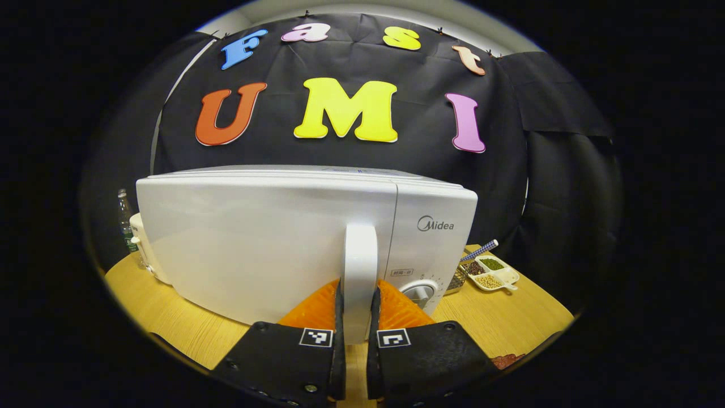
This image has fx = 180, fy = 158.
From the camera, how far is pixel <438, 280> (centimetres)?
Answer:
Roughly 13.5cm from the viewpoint.
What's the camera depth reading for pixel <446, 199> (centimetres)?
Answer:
Around 11.4cm.
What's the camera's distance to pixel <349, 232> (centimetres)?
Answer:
About 11.2cm.
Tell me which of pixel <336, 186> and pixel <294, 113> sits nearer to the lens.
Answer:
It looks like pixel <336, 186> is nearer.
